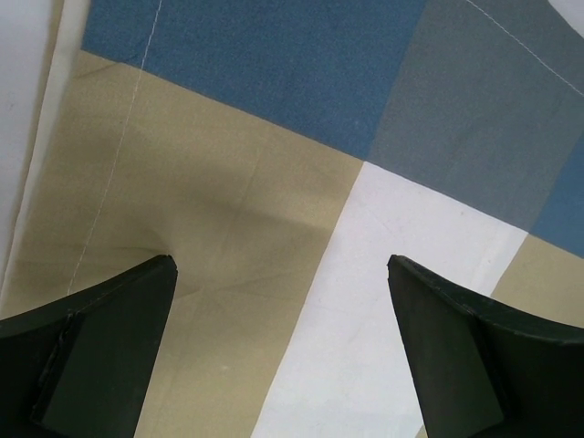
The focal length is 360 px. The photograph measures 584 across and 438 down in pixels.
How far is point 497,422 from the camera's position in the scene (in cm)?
7.5

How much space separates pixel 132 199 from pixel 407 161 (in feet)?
0.423

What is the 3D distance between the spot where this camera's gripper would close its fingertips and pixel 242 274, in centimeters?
2.8

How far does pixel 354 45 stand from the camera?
150mm

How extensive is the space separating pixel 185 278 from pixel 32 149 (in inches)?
2.97

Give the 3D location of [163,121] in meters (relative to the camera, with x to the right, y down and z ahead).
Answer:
(-0.049, -0.039, 0.134)

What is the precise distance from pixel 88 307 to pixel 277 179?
0.302ft

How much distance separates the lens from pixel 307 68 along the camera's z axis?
0.147 meters

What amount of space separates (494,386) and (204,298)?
12.5 cm

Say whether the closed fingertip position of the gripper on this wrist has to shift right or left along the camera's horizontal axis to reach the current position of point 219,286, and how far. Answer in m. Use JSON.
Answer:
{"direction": "left", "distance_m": 0.029}

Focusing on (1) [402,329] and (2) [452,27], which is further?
(2) [452,27]

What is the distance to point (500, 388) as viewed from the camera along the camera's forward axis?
0.070 metres

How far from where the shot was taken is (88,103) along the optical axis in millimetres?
124

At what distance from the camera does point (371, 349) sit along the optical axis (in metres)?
0.216

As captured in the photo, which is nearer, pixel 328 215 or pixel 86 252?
pixel 86 252

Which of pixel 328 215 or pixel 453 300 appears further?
pixel 328 215

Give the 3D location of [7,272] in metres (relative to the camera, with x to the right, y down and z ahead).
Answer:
(-0.108, 0.018, 0.133)

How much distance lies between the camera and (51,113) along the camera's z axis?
12.1 cm

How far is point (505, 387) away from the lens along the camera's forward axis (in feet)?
0.226

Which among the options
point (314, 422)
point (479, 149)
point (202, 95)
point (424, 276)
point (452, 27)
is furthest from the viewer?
point (314, 422)

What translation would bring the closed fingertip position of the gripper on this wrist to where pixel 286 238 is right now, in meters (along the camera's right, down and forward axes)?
(0.002, -0.009, 0.021)

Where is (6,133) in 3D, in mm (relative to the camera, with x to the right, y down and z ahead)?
(-98, -31, 120)

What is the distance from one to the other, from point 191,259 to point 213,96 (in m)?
0.069

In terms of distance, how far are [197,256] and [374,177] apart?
0.092 metres

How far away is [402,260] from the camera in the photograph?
13.5cm

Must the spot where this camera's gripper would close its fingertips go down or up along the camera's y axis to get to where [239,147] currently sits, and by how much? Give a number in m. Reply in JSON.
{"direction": "up", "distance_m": 0.048}

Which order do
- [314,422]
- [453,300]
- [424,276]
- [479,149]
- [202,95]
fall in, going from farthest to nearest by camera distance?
[314,422] → [479,149] → [202,95] → [424,276] → [453,300]
